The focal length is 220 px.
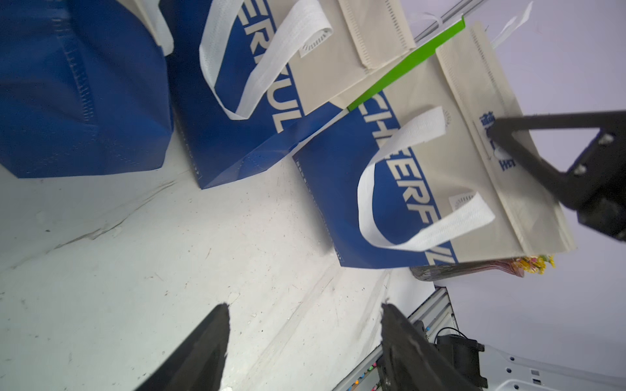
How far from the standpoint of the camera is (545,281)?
1.805 ft

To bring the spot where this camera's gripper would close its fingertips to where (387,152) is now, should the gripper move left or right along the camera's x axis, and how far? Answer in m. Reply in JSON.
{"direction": "right", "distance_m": 0.087}

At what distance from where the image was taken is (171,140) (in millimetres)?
284

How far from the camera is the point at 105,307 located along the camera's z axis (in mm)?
208

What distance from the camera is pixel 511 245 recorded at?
19.5 centimetres

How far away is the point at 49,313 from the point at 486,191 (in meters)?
0.394

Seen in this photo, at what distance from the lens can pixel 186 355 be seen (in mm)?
67

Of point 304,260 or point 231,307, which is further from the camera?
point 304,260

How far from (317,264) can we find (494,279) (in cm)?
57.3

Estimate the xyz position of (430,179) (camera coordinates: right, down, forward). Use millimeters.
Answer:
(127, -13, 228)

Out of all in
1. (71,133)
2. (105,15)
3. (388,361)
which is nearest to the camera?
(388,361)

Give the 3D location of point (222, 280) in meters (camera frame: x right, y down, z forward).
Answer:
(-0.109, 0.105, 0.281)

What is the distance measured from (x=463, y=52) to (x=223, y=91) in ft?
0.744

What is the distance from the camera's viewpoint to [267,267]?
12.81 inches

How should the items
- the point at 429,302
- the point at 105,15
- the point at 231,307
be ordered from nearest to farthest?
the point at 105,15
the point at 231,307
the point at 429,302

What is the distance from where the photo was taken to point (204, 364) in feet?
0.243

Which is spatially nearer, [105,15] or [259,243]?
[105,15]

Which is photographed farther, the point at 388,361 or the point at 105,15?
the point at 105,15

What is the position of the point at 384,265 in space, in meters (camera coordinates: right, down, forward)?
(0.103, 0.092, 0.297)

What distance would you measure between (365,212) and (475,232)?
11.0cm

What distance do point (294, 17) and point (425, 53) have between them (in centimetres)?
13.9

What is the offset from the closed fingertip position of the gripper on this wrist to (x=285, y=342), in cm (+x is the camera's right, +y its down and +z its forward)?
(-3.2, 14.8, 21.8)

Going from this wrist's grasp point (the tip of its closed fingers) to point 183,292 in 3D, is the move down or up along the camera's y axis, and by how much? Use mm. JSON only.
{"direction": "down", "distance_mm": 55}

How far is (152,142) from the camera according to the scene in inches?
8.17

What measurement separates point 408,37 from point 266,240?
0.283 metres

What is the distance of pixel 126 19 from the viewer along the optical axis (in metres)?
0.112

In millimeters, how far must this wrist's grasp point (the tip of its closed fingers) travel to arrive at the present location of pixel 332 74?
154
